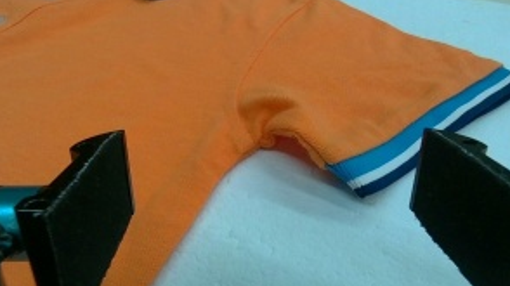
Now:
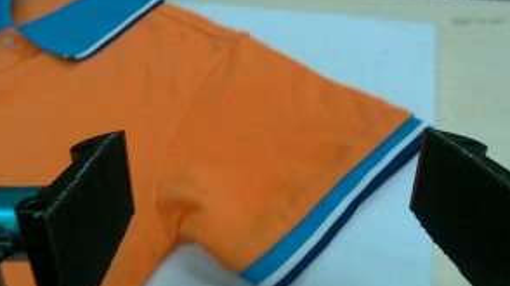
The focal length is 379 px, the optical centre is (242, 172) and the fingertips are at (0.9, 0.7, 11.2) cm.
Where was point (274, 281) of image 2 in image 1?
[369, 180]
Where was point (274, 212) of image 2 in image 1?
[364, 127]
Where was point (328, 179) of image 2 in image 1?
[417, 108]
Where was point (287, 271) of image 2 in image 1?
[378, 177]
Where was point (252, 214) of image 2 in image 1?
[340, 125]
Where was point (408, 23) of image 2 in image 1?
[488, 1]
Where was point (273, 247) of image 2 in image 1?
[366, 151]
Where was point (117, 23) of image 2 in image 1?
out of view
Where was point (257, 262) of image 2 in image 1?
[351, 159]
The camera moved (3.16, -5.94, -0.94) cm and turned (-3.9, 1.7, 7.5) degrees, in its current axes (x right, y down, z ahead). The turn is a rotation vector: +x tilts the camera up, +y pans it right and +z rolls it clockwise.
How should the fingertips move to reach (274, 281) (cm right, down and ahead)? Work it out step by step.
Match in image 1: (369, 180)
Lens distortion: small
Corrected for the turn = (369, 180) rotated by (3.9, -1.7, -7.5) degrees = (355, 138)
Shift in y = 138 - 281 = -143 px
Pixels from centre = 138 - 172 = -34 px
Depth = (focal length * move down - pixels from centre * move ahead) / shift = (379 * (-5.94) - (-34) * (-0.94)) / (-143) = (-2251.26 - 31.96) / (-143) = -2283.22 / (-143) = 16.0 cm
Right of the camera = (x - centre x) * depth / focal length = (274 - 242) * 16.0 / 379 = 1.4 cm
Down from the camera = (y - centre y) * depth / focal length = (281 - 172) * 16.0 / 379 = 4.6 cm
From the fingertips = (right, down, depth) - fingertips = (1.4, 4.6, 16.0) - (0.9, 0.7, 11.2) = (0.5, 3.9, 4.8) cm
Between the fingers? no
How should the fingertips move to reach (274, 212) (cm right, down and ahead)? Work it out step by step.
Match in image 1: (364, 127)
Lens distortion: small
Corrected for the turn = (364, 127) rotated by (3.9, -1.7, -7.5) degrees = (344, 86)
Shift in y = 86 - 212 = -126 px
Pixels from centre = 86 - 172 = -86 px
Depth = (focal length * move down - pixels from centre * move ahead) / shift = (379 * (-5.94) - (-86) * (-0.94)) / (-126) = (-2251.26 - 80.84) / (-126) = -2332.1 / (-126) = 18.5 cm
Right of the camera = (x - centre x) * depth / focal length = (274 - 242) * 18.5 / 379 = 1.6 cm
Down from the camera = (y - centre y) * depth / focal length = (212 - 172) * 18.5 / 379 = 2.0 cm
From the fingertips = (right, down, depth) - fingertips = (1.6, 2.0, 18.5) - (0.9, 0.7, 11.2) = (0.7, 1.3, 7.3) cm
Between the fingers? no
